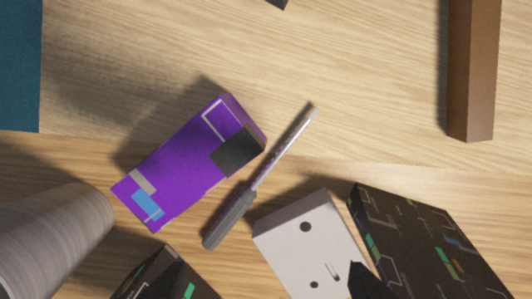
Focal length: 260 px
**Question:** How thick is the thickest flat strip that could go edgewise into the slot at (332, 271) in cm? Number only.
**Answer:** 0.5

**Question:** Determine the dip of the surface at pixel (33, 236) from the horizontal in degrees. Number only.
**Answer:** 83

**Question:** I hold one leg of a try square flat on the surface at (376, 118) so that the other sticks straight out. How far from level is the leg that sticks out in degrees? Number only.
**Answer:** 90

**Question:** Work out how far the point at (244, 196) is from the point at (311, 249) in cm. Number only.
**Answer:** 6.6

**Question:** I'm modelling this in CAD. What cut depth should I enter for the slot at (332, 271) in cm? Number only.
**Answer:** 0.4

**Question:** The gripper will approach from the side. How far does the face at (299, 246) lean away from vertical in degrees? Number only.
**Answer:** 90

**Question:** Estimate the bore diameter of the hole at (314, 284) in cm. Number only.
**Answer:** 0.7

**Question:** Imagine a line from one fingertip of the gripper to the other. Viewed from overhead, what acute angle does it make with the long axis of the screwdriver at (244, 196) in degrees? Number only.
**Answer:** 53

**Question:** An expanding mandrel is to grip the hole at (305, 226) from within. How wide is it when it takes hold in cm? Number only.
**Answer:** 0.9

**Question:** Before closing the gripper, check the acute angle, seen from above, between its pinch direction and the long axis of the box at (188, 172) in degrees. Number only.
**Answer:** 39

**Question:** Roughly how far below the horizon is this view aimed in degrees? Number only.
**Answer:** 74

